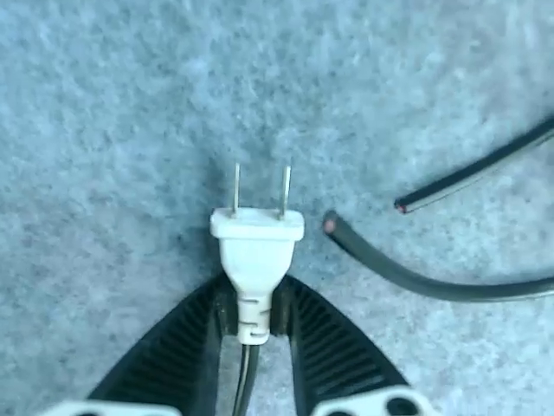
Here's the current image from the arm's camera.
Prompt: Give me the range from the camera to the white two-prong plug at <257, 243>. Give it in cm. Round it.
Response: 11cm

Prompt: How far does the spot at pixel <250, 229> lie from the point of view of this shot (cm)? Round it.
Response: 10cm

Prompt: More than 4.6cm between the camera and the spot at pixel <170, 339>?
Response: yes

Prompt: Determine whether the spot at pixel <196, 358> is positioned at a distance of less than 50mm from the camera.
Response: no

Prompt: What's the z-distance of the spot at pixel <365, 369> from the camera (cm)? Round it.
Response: 9cm

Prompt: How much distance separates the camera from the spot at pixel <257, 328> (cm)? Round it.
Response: 12cm

